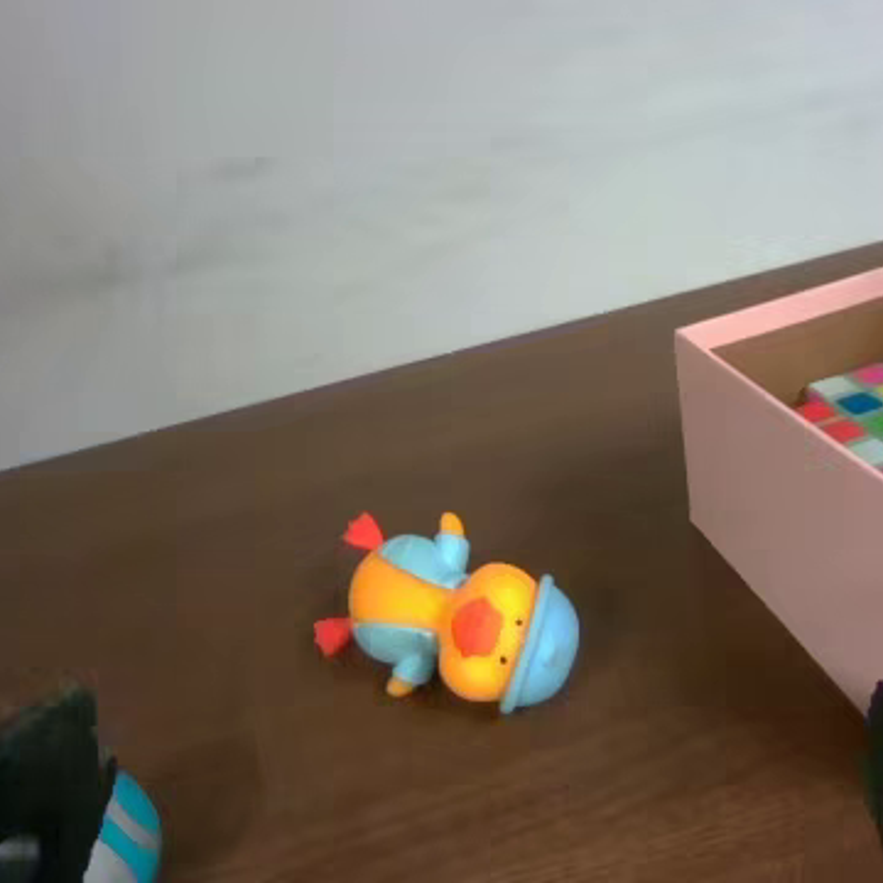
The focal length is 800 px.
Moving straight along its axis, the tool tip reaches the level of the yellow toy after 6.4 in.
